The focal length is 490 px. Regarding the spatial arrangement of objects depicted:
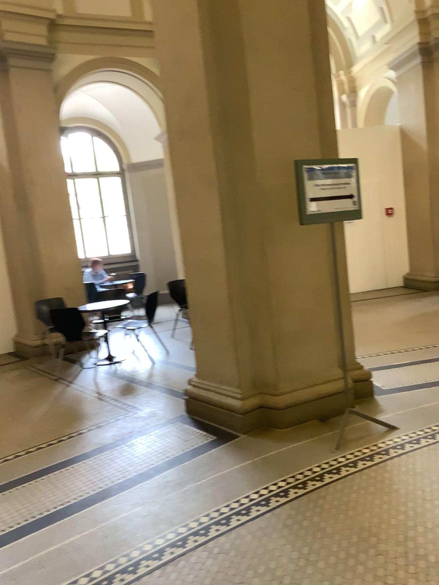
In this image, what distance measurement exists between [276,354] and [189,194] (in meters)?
1.34

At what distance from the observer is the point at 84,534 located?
2.44m

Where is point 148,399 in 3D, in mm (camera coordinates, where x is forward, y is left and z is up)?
(4414, 648, -986)

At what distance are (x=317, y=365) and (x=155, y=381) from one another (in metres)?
1.85

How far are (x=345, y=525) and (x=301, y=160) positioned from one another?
2.39 metres

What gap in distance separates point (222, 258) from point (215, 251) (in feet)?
0.23

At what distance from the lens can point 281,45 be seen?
11.2ft

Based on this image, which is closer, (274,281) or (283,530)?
(283,530)

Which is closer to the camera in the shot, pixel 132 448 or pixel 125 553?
pixel 125 553

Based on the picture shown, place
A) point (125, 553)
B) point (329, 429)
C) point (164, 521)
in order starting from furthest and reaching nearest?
point (329, 429)
point (164, 521)
point (125, 553)

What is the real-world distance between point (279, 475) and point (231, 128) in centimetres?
228

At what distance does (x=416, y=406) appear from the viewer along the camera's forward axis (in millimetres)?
3555

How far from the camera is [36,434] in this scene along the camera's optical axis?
3.85 metres

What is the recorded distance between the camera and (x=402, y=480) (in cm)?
260

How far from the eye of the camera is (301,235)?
141 inches

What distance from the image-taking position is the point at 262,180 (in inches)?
134

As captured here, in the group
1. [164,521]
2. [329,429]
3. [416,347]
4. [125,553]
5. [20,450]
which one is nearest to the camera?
[125,553]

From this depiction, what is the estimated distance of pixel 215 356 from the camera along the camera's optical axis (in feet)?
12.1

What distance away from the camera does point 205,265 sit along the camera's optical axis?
3564 mm

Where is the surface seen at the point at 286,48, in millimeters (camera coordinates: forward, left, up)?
(3424, -458, 1702)

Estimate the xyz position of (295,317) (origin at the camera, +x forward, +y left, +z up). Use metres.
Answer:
(3.59, -0.55, -0.20)

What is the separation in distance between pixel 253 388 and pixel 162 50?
2535 millimetres

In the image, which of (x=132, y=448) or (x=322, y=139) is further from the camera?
(x=322, y=139)
